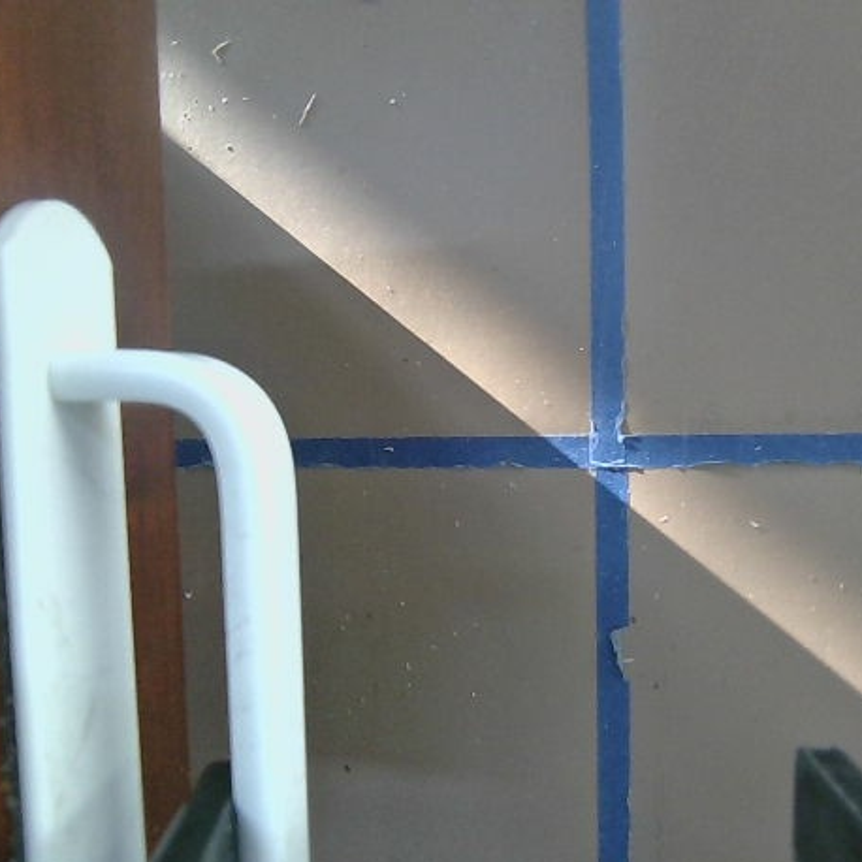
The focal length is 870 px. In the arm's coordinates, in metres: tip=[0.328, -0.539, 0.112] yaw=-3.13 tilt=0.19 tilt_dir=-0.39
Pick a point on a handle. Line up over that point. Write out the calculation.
Handle: at (63, 381)
Going straight down, the gripper lands at: (562, 630)
Error right in the image ≈ -0.059 m
Error up in the image ≈ 0.071 m
Image right, in the arm's axes = (cos(yaw), sin(yaw)) = (cos(-3.13), sin(-3.13)) = (-1.000, -0.012)
Image up, in the arm's axes = (-sin(yaw), cos(yaw)) = (0.012, -1.000)
Move = error right × image right + error up × image up = -0.059 × (-1.000, -0.012) + 0.071 × (0.012, -1.000) = (0.060, -0.070) m
Target = tip + move = (0.328, -0.539) + (0.060, -0.070) = (0.388, -0.609) m
Distance to move = √(0.060² + (-0.070)²) = 0.092 m
Lined up before moving (within 0.02 m)? 0.092 ≥ 0.02, so no
